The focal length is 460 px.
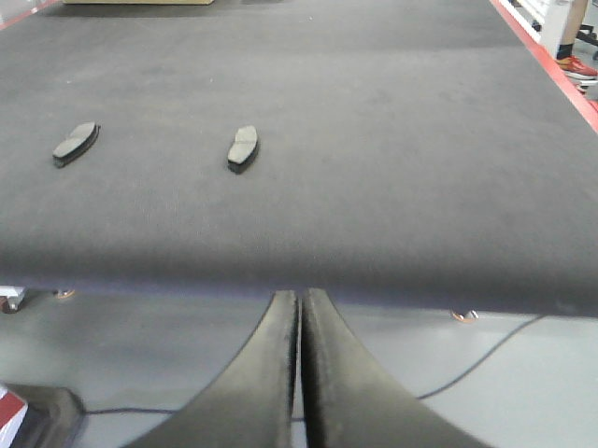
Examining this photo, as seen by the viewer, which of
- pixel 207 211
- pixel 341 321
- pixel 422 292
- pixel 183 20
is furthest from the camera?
pixel 183 20

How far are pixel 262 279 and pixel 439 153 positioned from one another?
304mm

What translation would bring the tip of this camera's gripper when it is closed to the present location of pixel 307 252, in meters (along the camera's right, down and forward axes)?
(0.010, 0.017, 0.386)

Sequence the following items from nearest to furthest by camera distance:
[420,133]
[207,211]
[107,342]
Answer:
1. [207,211]
2. [420,133]
3. [107,342]

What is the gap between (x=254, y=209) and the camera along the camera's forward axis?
1.819 feet

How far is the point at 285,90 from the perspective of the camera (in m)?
0.823

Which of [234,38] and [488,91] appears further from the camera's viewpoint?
[234,38]

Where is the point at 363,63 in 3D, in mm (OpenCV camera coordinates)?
(128, -288, 906)

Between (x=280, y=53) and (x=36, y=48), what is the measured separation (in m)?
0.582

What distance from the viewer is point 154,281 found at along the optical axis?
0.518 m

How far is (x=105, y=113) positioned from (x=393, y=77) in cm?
50.8

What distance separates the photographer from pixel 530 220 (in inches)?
20.36

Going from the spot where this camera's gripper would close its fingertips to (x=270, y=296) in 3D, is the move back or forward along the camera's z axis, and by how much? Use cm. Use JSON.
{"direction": "forward", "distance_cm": 39.7}

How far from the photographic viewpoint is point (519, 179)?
1.883ft

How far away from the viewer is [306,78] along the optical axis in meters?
0.856

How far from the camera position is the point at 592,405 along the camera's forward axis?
1.192 metres

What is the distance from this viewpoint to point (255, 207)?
1.829 feet

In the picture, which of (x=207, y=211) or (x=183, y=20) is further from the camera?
(x=183, y=20)

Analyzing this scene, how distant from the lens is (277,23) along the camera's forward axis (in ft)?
3.744

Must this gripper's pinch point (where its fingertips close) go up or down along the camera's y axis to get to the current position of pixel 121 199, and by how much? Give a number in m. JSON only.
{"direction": "up", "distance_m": 0.043}

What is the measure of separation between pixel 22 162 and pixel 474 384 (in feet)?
3.876

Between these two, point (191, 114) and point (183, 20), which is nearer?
point (191, 114)

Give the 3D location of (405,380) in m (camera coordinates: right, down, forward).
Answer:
(0.295, 0.471, 1.275)

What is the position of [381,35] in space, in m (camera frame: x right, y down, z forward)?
(0.187, -0.394, 1.041)

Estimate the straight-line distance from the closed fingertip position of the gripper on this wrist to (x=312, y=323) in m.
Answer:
0.023

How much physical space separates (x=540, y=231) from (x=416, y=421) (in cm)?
50.6

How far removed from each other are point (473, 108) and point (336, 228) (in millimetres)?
354
